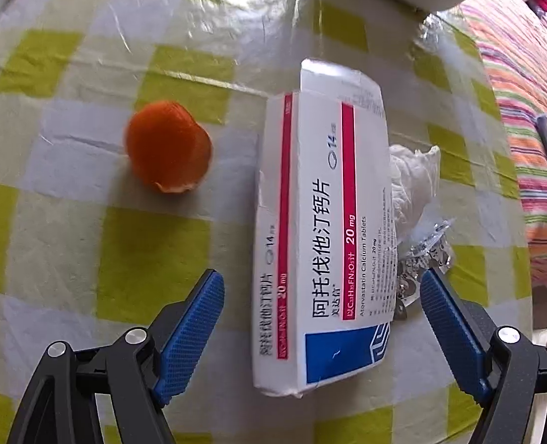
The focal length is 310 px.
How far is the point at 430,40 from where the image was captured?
0.28 meters

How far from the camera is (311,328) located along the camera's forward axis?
10.7cm

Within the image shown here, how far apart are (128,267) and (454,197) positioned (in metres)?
0.24

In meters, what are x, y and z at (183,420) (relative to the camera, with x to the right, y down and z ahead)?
(-0.049, 0.100, 0.127)

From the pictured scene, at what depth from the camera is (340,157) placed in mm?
133

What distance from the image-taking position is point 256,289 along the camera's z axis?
113mm

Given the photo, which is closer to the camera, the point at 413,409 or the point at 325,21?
the point at 413,409

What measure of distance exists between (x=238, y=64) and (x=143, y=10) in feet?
0.29

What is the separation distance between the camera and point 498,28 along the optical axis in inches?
16.75

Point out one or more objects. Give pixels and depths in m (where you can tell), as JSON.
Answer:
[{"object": "white medicine box", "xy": [324, 229], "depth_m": 0.120}, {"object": "crumpled tissue", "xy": [411, 179], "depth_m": 0.163}, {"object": "foil blister pack", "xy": [424, 264]}, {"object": "checked tablecloth", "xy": [71, 259], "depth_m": 0.129}]

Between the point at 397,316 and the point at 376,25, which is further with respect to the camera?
the point at 376,25

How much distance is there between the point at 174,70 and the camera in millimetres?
169

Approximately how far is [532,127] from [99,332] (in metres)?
0.56

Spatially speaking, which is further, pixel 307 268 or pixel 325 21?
pixel 325 21

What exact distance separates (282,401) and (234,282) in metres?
0.07

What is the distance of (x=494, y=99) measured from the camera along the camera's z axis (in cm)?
31.1

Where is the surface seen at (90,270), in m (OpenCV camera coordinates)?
(-0.091, 0.025, 0.131)

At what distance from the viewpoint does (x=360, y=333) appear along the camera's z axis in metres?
0.12
